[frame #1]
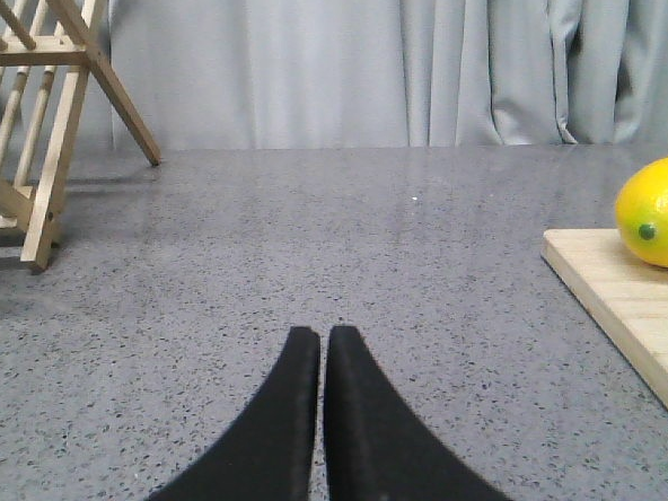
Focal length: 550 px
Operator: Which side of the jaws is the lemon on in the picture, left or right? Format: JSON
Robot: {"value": "right"}
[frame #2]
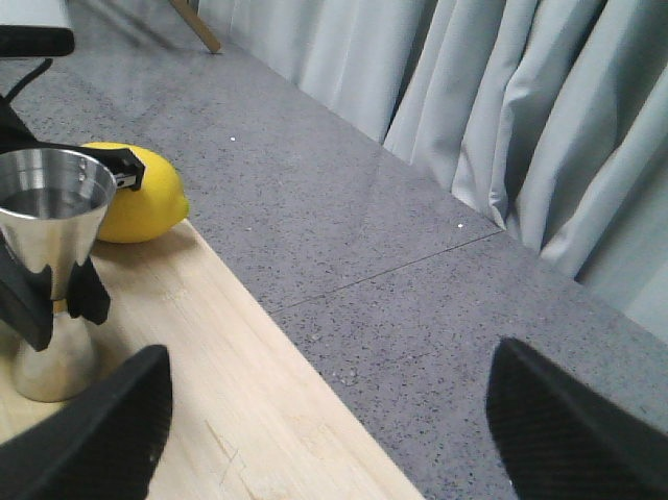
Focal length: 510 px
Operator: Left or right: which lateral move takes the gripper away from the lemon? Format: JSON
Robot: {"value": "right"}
